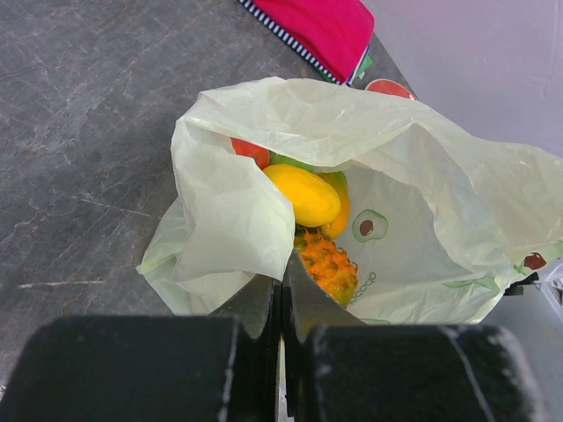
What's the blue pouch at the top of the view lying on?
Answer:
The pouch is pinkish red, on a dark grey surface.
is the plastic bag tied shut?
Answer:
No, it's open.
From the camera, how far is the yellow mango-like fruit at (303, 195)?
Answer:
37.4 cm
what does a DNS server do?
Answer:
Translates domain names into IP addresses.
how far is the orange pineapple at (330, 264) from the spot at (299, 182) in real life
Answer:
9.5 cm
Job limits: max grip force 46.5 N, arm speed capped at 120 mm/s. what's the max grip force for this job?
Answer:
The max grip force is 46.5 N.
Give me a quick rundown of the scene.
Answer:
An open, pale plastic bag sits on a dark grey surface with some colourful fruit-like items inside, including yellow and spiky orange ones. A pinkish-red fabric item with a striped edge lies behind it. The dark gripper is in the foreground, reaching toward the bag.
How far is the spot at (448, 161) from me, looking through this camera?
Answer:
27.5 cm
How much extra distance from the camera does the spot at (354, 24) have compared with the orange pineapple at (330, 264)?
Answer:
25.1 cm
